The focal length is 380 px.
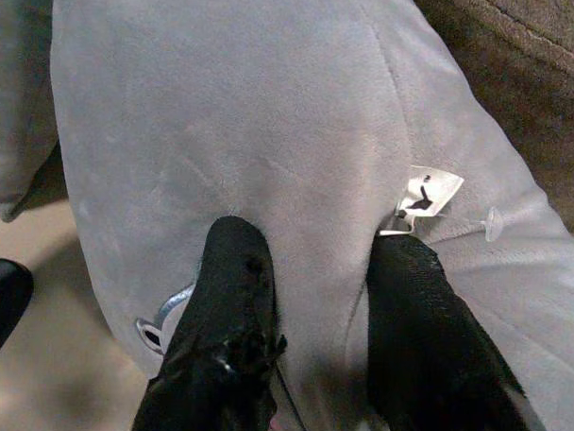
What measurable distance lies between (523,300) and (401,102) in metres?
0.063

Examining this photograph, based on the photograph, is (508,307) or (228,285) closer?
(228,285)

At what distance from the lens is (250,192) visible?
0.092m

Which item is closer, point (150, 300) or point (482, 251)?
point (482, 251)

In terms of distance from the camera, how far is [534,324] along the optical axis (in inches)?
3.91

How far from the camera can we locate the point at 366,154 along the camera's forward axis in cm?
8.2

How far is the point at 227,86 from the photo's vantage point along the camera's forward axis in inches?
3.65

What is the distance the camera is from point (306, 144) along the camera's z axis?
8.4 centimetres

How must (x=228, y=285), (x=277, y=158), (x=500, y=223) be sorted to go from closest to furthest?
(x=228, y=285) < (x=277, y=158) < (x=500, y=223)

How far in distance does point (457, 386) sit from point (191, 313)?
1.71 inches

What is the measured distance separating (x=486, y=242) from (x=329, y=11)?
0.072 metres

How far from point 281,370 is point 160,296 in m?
0.056

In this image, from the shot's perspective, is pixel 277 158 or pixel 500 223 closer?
pixel 277 158

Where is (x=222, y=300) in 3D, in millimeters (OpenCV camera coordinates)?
(-11, 14, 65)

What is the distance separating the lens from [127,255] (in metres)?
0.137

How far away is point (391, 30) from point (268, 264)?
0.198 ft

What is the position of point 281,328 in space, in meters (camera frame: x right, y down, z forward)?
(-0.001, 0.024, 0.083)

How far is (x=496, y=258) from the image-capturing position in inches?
4.10

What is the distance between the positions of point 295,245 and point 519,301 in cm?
6.4

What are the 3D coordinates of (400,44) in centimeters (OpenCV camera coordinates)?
(2.6, -3.9, 8.8)

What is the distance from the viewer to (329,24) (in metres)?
0.085

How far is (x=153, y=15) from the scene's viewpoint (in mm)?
101

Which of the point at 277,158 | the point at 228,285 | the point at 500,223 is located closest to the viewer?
the point at 228,285
